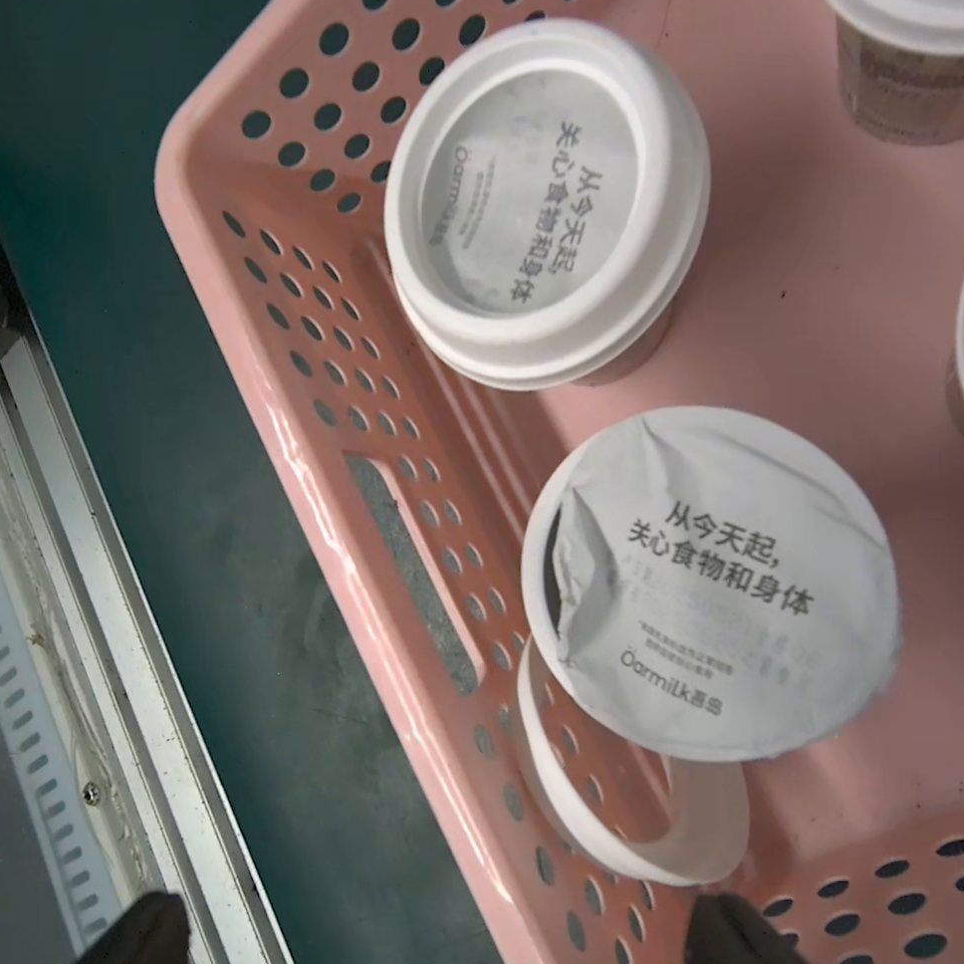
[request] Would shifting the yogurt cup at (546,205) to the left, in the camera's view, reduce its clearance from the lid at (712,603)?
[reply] No.
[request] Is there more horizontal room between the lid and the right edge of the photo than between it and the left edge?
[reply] No.
